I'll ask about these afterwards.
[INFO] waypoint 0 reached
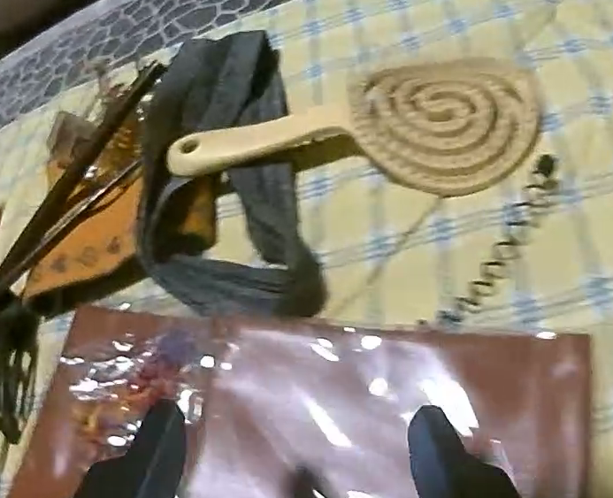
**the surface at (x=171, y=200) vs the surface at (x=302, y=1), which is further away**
the surface at (x=302, y=1)

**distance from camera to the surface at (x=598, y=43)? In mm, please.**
242 millimeters

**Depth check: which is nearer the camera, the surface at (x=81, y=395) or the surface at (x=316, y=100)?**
the surface at (x=81, y=395)

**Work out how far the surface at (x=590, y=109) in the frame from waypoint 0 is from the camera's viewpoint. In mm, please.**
222 millimeters

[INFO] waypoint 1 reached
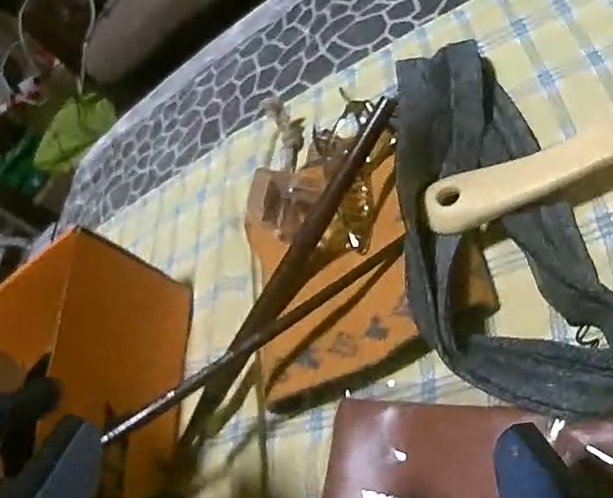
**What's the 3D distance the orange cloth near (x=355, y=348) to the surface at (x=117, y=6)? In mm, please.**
1097 millimeters

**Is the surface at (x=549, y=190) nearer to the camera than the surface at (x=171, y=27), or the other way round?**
the surface at (x=549, y=190)

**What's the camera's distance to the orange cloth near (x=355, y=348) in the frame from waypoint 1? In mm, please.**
227 millimeters

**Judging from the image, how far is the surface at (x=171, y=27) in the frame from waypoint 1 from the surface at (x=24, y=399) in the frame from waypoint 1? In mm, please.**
964 millimeters

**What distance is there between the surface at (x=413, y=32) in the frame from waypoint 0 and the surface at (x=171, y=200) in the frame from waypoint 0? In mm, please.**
174 millimeters

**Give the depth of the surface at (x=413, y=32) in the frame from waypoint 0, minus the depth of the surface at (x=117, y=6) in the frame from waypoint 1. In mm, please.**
-753 millimeters

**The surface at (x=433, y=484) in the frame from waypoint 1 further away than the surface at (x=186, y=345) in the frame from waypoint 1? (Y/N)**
N

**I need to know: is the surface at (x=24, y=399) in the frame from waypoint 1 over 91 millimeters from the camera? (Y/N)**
Y

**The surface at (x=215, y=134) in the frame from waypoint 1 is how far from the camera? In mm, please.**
457 millimeters

